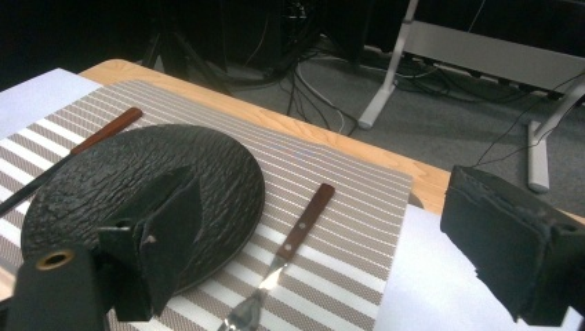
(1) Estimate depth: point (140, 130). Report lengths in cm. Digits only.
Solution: 34.4
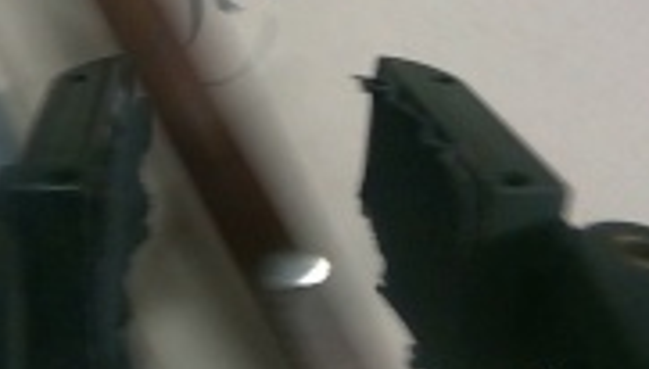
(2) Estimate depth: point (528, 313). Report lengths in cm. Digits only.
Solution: 8.4
